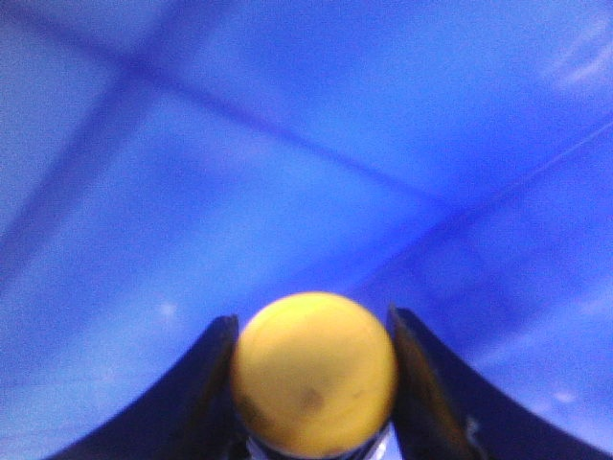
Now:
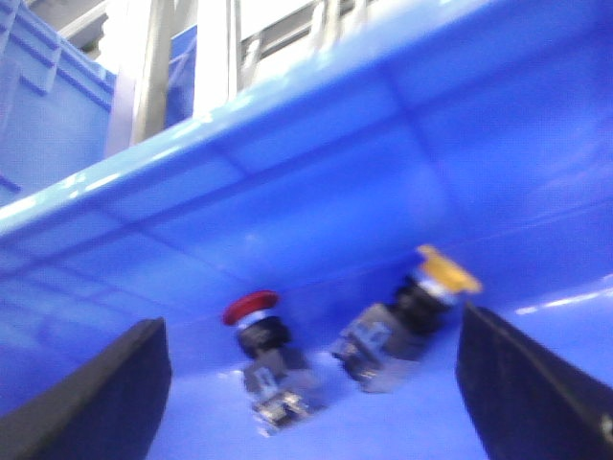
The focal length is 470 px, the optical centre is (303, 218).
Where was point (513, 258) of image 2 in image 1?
[547, 219]
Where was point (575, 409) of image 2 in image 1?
on the gripper
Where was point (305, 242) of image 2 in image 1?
[209, 308]
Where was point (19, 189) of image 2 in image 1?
out of view
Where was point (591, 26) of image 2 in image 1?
out of view
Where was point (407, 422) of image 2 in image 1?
out of view
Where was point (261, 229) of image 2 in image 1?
[120, 321]
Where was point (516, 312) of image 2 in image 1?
[581, 312]
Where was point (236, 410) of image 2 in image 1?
out of view
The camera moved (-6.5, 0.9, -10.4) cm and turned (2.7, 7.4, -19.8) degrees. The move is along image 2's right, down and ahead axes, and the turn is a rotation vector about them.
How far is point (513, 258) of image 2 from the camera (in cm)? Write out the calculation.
Same point in image 1: (547, 219)
Lens distortion: small
Corrected for the turn = (547, 219) rotated by (-2.7, -7.4, 19.8) degrees = (459, 309)
Parallax in x = 459 - 513 = -54 px
Pixels from centre = 459 - 303 = 156 px
Depth = (focal length · move right - pixels from centre · move ahead) / parallax = (470 · (-6.5) - 156 · (-10.4)) / (-54) = (-3055 - (-1622.4)) / (-54) = -1432.6 / (-54) = 26.5 cm
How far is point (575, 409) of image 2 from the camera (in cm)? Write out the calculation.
Same point in image 1: it moves with the camera, so can't triangulate
Estimated depth ≈ 7.1 cm
